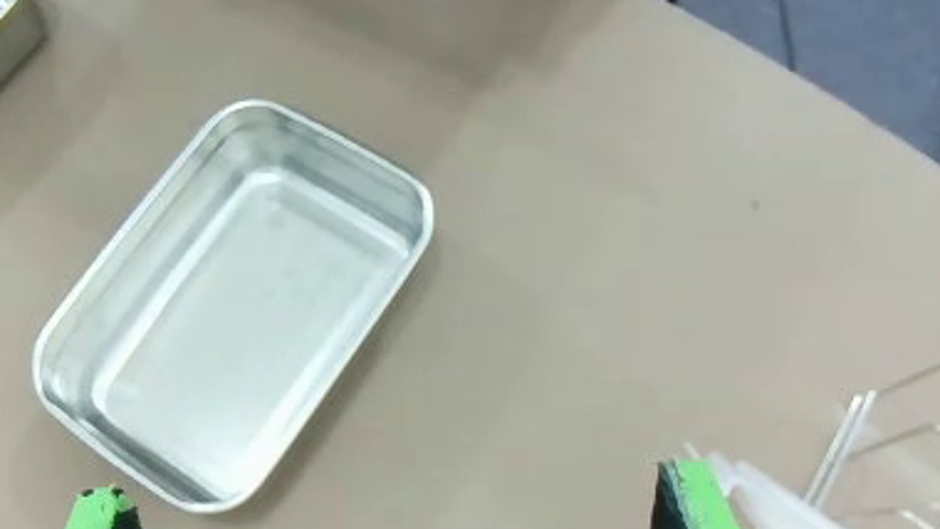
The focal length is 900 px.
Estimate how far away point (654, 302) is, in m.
0.444
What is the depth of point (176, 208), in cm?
45.1
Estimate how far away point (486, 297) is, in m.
0.451
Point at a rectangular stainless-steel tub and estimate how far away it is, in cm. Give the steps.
Location: (194, 349)
Edge pixels: (125, 224), (338, 372)
Span in pixels = sqrt((338 - 125)**2 + (372 - 224)**2) = 259 px
True span ~ 12.7 cm
Distance = focal length * true span / span in pixels = 900 * 12.7 / 259 = 44.1 cm
